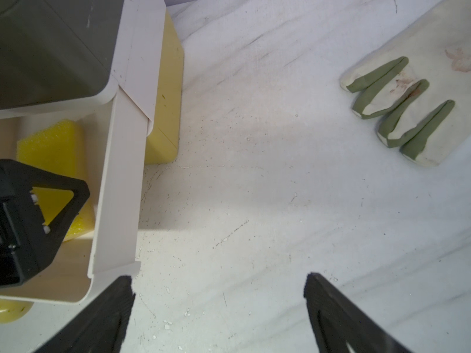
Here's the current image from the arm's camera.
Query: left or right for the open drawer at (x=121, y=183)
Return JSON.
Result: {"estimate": "left"}
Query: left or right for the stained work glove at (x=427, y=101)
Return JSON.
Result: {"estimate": "right"}
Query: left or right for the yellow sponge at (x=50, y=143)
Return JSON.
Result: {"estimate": "left"}
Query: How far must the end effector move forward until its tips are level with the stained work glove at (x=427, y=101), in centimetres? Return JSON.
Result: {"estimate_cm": 18.8}
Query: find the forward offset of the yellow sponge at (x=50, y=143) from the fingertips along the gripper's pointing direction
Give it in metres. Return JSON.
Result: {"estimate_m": 0.136}
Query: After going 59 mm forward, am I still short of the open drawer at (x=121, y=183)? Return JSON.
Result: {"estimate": true}
